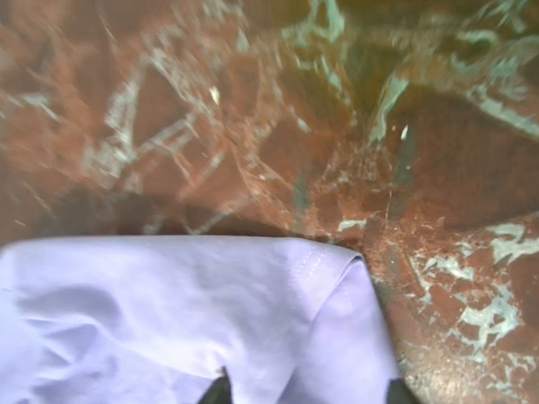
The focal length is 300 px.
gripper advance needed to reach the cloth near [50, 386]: 6.4 cm
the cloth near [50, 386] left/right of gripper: left
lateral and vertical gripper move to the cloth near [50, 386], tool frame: left: 15.9 cm, down: 8.4 cm
